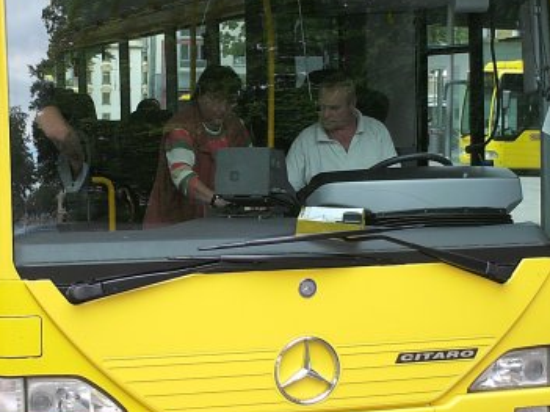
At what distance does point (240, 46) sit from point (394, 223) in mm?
997

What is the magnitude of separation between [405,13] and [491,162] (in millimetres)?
748

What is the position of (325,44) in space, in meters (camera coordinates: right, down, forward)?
(0.22, -0.70, 5.77)

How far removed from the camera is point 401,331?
5.40 metres

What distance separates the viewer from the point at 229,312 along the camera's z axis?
514 cm

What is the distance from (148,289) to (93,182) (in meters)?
0.50

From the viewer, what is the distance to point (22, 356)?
4.90 metres

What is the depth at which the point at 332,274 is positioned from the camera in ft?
17.4

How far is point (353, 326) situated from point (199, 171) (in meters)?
0.91

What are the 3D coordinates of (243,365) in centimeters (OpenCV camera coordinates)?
(-12, 62, 518)

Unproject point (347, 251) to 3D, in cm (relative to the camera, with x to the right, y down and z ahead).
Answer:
(28, 18, 531)

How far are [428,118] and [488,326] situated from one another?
1061 millimetres

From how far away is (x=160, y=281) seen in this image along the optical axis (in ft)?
16.5

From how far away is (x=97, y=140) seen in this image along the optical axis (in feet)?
17.4

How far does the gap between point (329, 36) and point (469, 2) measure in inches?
24.2

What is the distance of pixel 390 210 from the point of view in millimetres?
5432

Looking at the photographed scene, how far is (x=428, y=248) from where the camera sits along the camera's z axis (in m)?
5.41

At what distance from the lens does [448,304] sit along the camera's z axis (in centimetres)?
547
